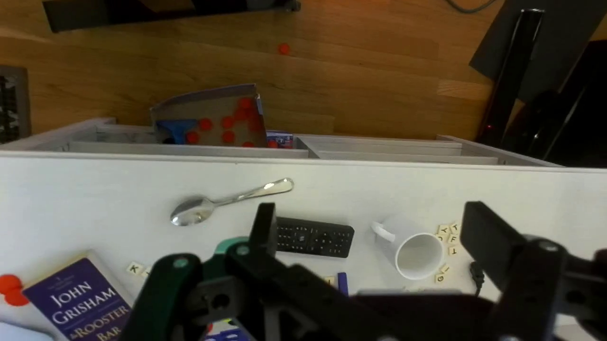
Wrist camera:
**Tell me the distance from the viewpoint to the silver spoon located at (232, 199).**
551 mm.

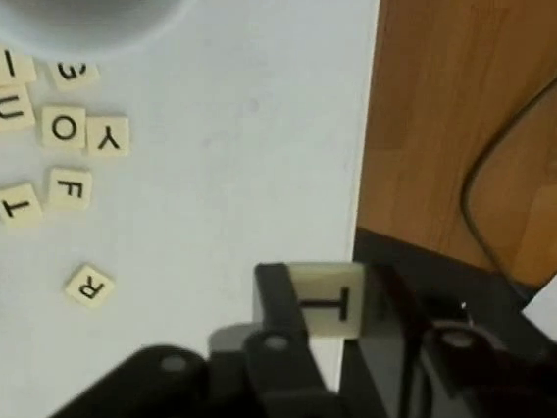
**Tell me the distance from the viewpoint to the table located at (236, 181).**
342 mm.

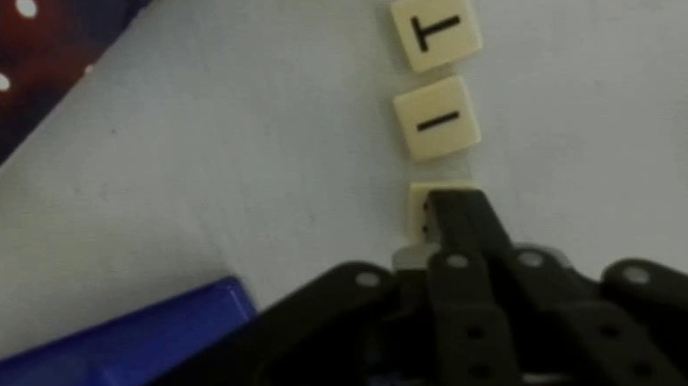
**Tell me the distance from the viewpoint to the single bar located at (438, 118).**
164 mm.

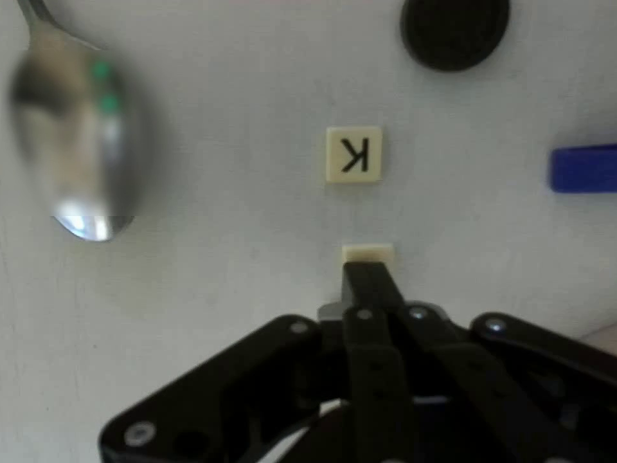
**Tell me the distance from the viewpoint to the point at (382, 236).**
174 mm.

